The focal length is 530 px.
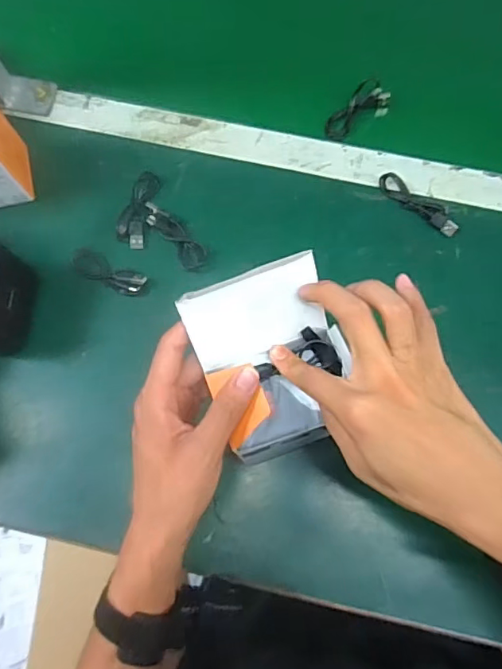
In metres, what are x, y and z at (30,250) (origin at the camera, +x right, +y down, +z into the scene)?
(-0.207, -0.078, 0.515)

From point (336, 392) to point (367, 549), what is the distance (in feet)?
0.65

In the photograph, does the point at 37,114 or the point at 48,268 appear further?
the point at 37,114

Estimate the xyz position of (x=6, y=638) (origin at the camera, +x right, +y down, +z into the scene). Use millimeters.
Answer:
(-473, 591, 1018)

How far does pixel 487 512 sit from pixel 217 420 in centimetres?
17.3

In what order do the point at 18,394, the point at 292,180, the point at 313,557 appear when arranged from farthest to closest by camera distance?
the point at 292,180 > the point at 18,394 > the point at 313,557

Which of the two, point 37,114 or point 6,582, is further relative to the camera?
point 6,582

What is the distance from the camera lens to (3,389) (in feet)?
1.62

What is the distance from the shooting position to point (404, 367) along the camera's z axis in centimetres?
32.0

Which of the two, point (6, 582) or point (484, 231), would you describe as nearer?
point (484, 231)

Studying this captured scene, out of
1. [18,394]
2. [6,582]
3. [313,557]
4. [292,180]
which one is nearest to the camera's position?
[313,557]

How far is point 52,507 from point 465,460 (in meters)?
0.35

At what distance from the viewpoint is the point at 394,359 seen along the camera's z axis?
320mm

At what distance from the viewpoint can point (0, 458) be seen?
0.48m

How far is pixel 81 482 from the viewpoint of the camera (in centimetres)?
47.5

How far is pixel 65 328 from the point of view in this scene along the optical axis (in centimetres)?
50.6

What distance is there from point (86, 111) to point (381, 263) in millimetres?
345

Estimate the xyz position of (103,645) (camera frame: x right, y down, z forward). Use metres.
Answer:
(-0.099, 0.209, 0.348)

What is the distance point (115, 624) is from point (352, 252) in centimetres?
37.9

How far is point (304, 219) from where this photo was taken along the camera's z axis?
53.2cm

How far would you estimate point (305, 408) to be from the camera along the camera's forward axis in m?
0.38

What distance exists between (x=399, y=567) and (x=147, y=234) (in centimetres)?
38.4

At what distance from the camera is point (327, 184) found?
53.9cm
